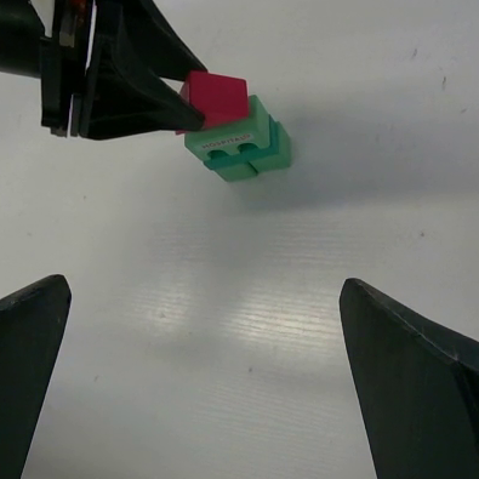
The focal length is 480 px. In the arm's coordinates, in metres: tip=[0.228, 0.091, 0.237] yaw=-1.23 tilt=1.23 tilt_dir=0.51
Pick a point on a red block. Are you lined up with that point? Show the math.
Red block: pixel (218, 96)
Where the gripper would land if lowered straight down: (349, 344)
Offset right in the image ~ -0.053 m
Offset up in the image ~ 0.156 m
Image right, in the arm's axes = (cos(yaw), sin(yaw)) = (cos(-1.23), sin(-1.23)) = (0.334, -0.942)
Image up, in the arm's axes = (-sin(yaw), cos(yaw)) = (0.942, 0.334)
Move = offset right * image right + offset up * image up = -0.053 * (0.334, -0.942) + 0.156 * (0.942, 0.334) = (0.129, 0.102) m
Target = tip + move = (0.228, 0.091) + (0.129, 0.102) = (0.357, 0.193) m
Length of the move = sqrt(0.129**2 + 0.102**2) = 0.164 m
Lined up (within 0.02 m)? 0.164 >= 0.02, so no
